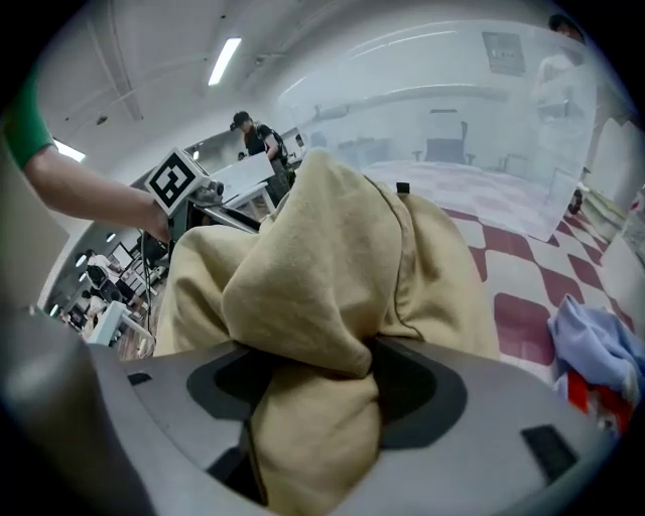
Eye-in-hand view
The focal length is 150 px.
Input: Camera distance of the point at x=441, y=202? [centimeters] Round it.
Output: ~25 cm
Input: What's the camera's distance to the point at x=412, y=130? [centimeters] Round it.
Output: ~40 cm
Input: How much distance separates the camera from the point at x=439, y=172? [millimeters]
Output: ~371 mm
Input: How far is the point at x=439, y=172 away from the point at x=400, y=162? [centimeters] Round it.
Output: ~21 cm
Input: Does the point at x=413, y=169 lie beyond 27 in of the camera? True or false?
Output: false
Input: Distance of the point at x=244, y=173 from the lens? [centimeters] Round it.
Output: ~113 cm
